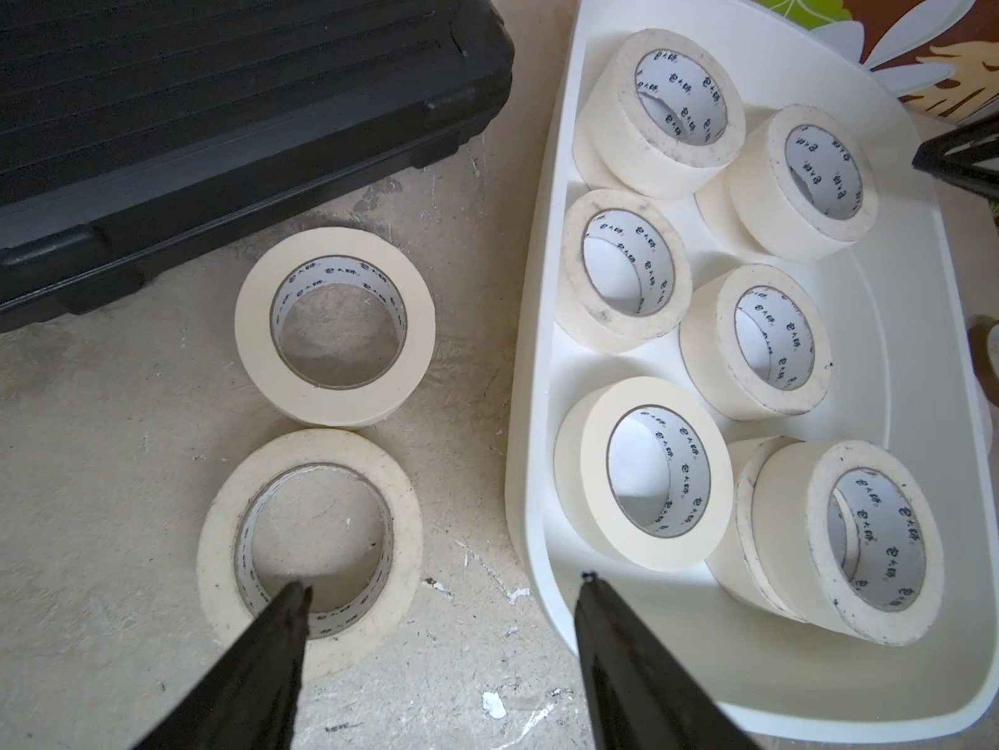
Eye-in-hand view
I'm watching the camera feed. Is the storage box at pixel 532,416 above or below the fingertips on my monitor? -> above
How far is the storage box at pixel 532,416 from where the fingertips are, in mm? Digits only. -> 121
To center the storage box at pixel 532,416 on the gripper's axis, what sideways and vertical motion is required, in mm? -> 39 right, 25 down
